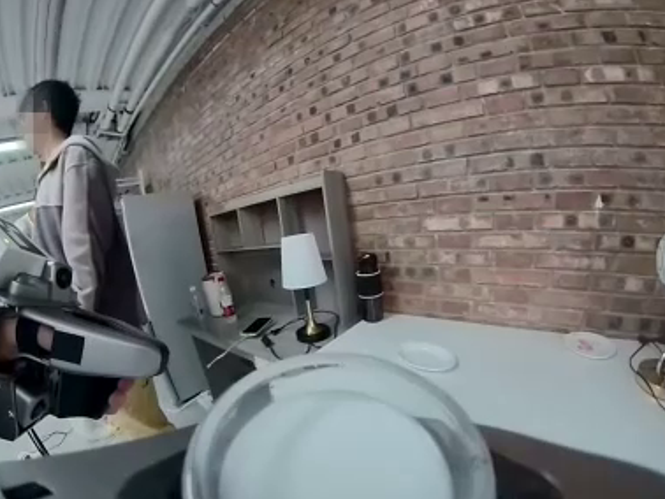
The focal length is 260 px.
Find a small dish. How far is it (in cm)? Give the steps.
Position in the image: (428, 357)
Endpoints: (398, 356), (454, 356)
Apparent size = 454 - 398 = 56 px
True size: about 15.7 cm
Distance from the camera = focal length * true size / apparent size = 260 * 15.7 / 56 = 72.9 cm
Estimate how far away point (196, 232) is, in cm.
176.7
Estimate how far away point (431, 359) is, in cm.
70.0
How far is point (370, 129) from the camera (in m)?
0.895
